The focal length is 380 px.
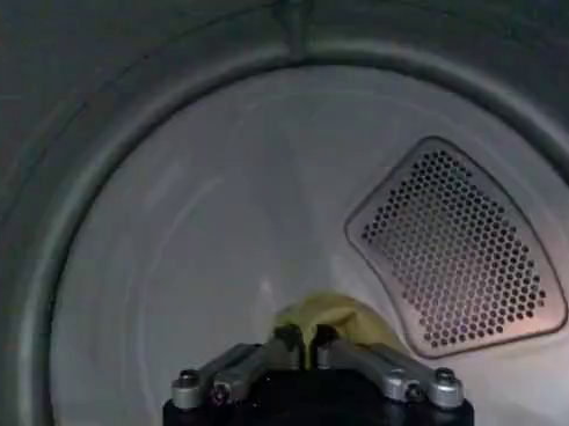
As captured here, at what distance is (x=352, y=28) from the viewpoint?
1.368ft

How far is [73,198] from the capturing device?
0.41 m

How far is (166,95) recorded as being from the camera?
0.42 m

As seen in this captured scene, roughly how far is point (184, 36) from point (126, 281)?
0.27 metres

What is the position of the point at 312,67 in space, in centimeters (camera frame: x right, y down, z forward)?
(3.2, -16.6, 44.0)

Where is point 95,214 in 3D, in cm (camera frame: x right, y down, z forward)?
(-21.2, 0.2, 42.5)

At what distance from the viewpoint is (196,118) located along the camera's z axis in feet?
1.44

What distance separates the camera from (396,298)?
0.41 m

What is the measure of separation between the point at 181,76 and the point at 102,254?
215 mm

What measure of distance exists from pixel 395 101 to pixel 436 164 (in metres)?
0.08

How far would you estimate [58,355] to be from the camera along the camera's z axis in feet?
1.30

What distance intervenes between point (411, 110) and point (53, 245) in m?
0.42

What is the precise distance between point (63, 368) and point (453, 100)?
50.7cm

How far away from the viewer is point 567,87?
358 mm

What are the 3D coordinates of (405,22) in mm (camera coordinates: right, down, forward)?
(127, -201, 405)

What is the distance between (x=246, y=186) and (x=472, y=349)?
29.6cm

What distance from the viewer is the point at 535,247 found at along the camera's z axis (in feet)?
1.28

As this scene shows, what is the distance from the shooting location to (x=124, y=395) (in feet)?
1.32
